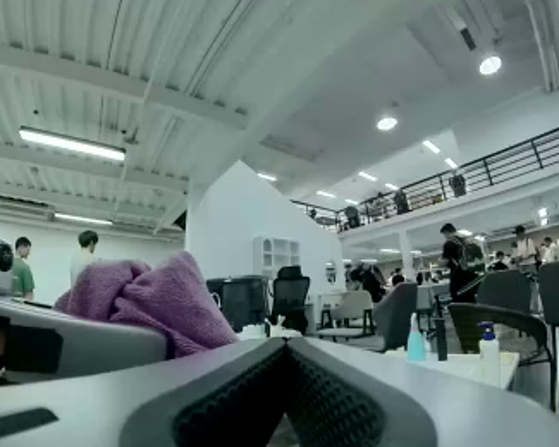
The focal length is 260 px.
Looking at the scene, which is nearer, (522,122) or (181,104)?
(181,104)

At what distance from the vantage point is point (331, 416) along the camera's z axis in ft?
0.244

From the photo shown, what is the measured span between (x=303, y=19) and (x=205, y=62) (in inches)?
33.36

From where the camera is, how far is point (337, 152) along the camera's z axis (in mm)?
5805

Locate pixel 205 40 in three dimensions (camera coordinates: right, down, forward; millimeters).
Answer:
(-568, -1376, 1689)

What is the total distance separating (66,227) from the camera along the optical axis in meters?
4.310

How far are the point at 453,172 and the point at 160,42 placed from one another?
259.89 inches

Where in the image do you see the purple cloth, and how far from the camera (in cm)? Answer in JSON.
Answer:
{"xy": [143, 300], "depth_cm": 13.0}

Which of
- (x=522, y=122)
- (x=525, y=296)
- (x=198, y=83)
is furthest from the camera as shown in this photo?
(x=522, y=122)

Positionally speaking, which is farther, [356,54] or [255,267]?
[255,267]

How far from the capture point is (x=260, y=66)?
1.991 m

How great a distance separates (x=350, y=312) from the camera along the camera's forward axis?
2394 millimetres

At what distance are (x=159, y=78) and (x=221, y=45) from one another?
64.0 centimetres

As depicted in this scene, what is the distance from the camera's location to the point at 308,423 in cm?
8.4

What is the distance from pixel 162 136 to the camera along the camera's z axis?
9.397 feet

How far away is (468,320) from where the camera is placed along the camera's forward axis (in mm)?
1041

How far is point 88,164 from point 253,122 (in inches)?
98.17

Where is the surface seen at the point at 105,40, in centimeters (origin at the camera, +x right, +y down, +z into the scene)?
(-132.9, -137.3, 152.1)
